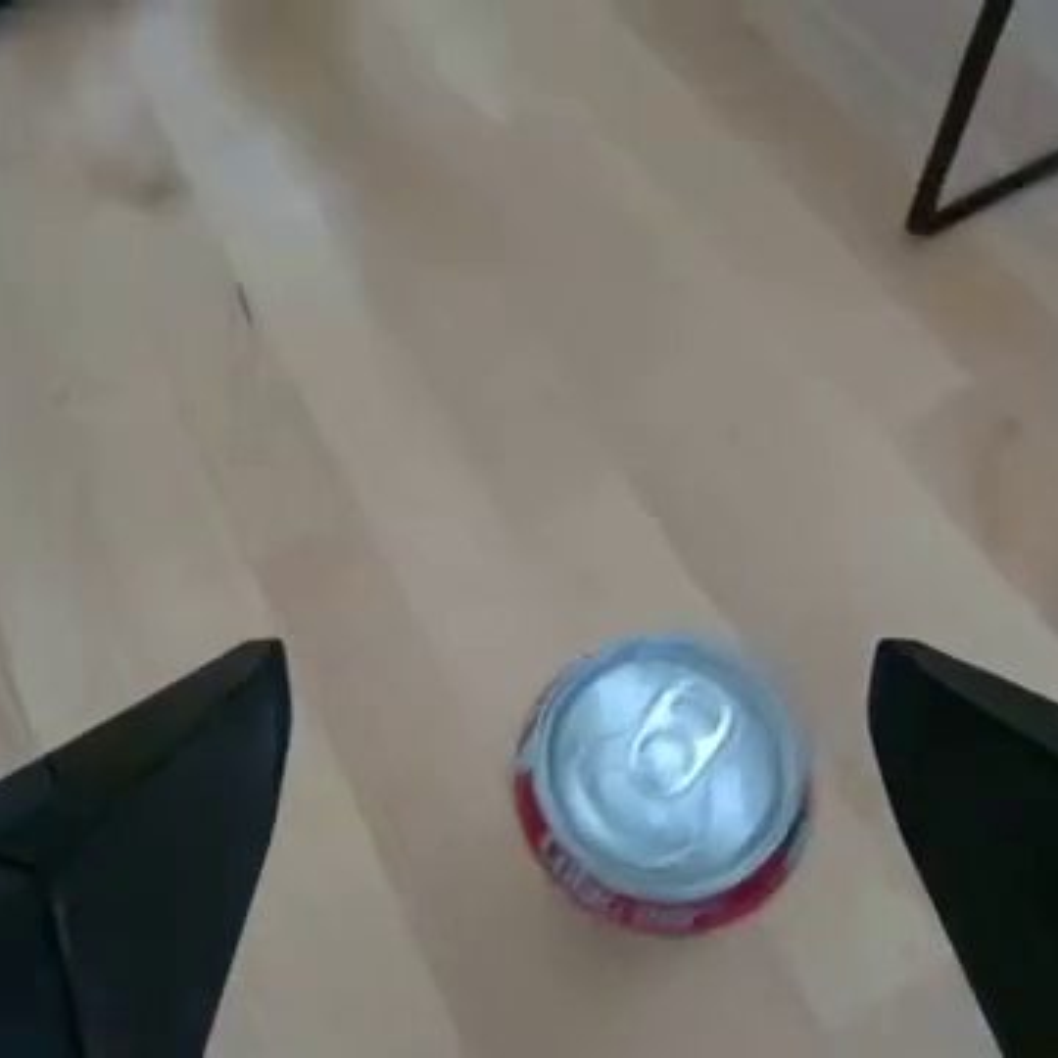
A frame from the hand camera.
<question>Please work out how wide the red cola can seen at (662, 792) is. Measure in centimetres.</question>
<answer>6.0</answer>
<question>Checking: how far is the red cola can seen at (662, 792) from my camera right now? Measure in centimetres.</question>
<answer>19.0</answer>
